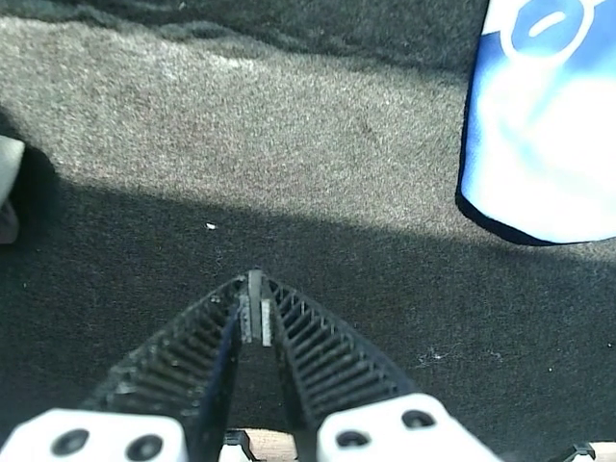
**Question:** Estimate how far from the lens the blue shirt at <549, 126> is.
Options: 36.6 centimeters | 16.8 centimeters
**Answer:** 16.8 centimeters

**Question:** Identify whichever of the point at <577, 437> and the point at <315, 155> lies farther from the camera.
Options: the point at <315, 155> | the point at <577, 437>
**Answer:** the point at <577, 437>

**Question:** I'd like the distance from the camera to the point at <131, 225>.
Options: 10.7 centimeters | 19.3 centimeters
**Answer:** 19.3 centimeters

